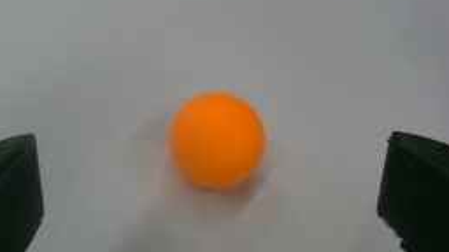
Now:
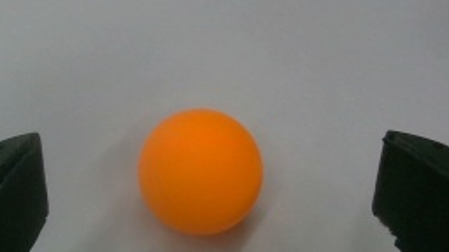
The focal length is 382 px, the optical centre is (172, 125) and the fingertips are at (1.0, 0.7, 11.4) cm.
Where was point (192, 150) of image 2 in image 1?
[212, 122]
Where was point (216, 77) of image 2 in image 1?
[226, 74]
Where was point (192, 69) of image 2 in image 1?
[205, 66]
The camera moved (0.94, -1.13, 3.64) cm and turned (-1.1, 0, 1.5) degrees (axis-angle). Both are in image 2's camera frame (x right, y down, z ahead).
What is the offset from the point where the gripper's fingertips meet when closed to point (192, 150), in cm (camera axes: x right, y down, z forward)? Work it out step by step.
Same point in image 1: (212, 122)
Lens distortion: small
Corrected for the turn = (212, 122) rotated by (1.1, 0, -1.5) degrees = (212, 114)
Shift in y = 114 − 150 = -36 px
Pixels from centre = 114 − 125 = -11 px
Depth = (focal length × move down − pixels from centre × move ahead) ÷ shift = (382 × (-1.13) − (-11) × 3.64) ÷ (-36) = (-431.66 − (-40.04)) ÷ (-36) = -391.62 ÷ (-36) = 10.9 cm
Right of the camera = (x − centre x) × depth ÷ focal length = (192 − 172) × 10.9 ÷ 382 = 0.6 cm
Down from the camera = (y − centre y) × depth ÷ focal length = (150 − 125) × 10.9 ÷ 382 = 0.7 cm
Offset = (right, down, depth) − fingertips = (0.6, 0.7, 10.9) − (1.0, 0.7, 11.4) = (-0.4, 0.0, -0.5) cm
Is that point where the fingertips would close? yes
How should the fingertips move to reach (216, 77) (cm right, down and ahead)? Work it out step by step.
Same point in image 1: (226, 74)
Lens distortion: small
Corrected for the turn = (226, 74) rotated by (1.1, 0, -1.5) degrees = (225, 65)
Shift in y = 65 − 77 = -12 px
Pixels from centre = 65 − 125 = -60 px
Depth = (focal length × move down − pixels from centre × move ahead) ÷ shift = (382 × (-1.13) − (-60) × 3.64) ÷ (-12) = (-431.66 − (-218.4)) ÷ (-12) = -213.26 ÷ (-12) = 17.8 cm
Right of the camera = (x − centre x) × depth ÷ focal length = (216 − 172) × 17.8 ÷ 382 = 2.1 cm
Down from the camera = (y − centre y) × depth ÷ focal length = (77 − 125) × 17.8 ÷ 382 = -2.2 cm
Offset = (right, down, depth) − fingertips = (2.1, -2.2, 17.8) − (1.0, 0.7, 11.4) = (1.1, -2.9, 6.4) cm
Is that point where the fingertips would close? no
